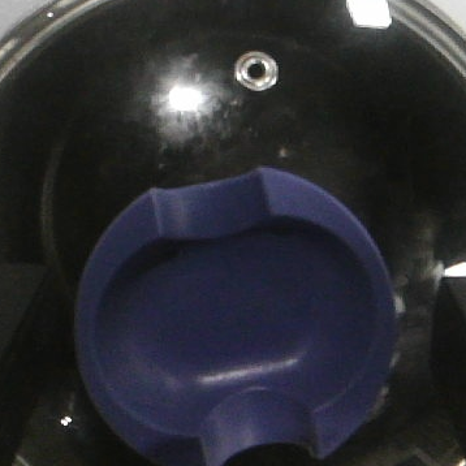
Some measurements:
(1) Not the length, the width: how wide is the knob at (240, 326)? Give it in mm. Use a full sentence.
Solution: The physical width of the knob at (240, 326) comes out to 59 mm.
